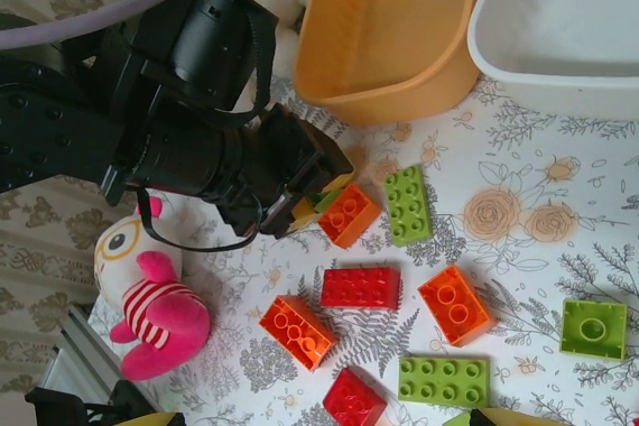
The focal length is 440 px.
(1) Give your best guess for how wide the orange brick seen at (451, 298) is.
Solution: about 3.2 cm
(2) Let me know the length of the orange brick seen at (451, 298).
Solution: about 5.0 cm
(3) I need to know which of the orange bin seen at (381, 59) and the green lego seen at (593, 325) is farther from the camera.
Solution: the orange bin
